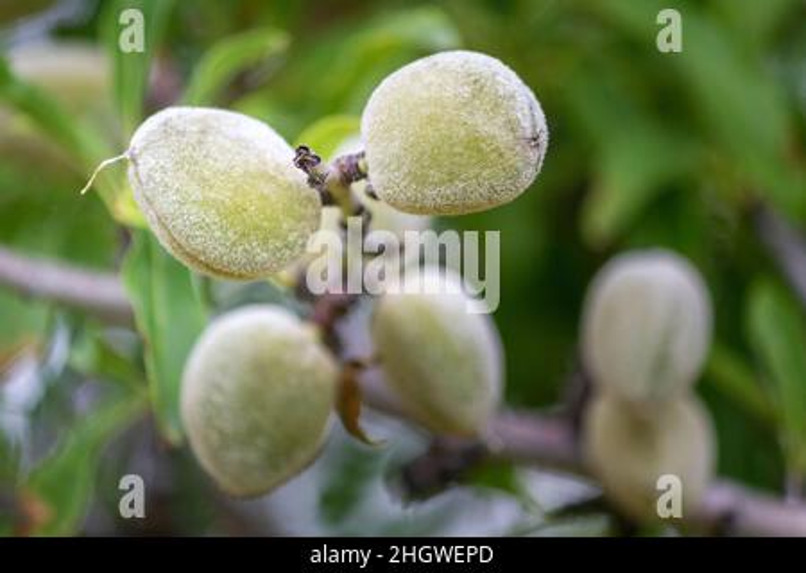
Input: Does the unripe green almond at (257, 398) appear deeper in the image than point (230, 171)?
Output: yes
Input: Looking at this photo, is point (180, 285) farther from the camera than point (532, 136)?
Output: yes
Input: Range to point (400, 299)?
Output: about 37.0 centimetres
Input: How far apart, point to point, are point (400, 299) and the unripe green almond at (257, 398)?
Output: about 3.6 centimetres
